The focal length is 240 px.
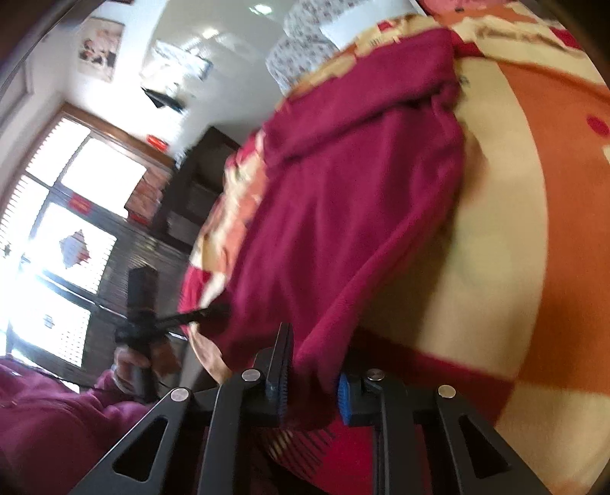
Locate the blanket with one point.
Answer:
(534, 229)

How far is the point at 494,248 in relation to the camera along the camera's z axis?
0.350ft

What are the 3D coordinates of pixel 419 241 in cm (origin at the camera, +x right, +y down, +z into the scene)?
(6.9, -1.5, 12.7)

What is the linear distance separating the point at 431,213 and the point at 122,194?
9.344 feet

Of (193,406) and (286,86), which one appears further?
(286,86)

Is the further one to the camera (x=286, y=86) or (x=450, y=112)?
(x=286, y=86)

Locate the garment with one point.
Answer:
[343,198]

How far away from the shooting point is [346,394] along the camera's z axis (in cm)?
7.2

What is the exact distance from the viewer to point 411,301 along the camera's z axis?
0.458ft

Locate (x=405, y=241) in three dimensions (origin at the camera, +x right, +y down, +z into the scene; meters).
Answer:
(0.057, -0.014, 0.121)

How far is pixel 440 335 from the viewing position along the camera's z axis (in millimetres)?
115

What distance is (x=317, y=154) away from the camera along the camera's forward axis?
306mm

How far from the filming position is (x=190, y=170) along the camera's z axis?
1.707m

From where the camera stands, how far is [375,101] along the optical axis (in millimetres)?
217

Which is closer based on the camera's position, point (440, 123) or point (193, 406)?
point (193, 406)

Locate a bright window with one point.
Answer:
[57,229]

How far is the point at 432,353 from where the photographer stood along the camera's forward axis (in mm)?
115

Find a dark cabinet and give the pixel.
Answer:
[191, 198]

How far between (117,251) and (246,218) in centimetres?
226.9

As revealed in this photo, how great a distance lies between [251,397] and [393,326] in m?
0.106
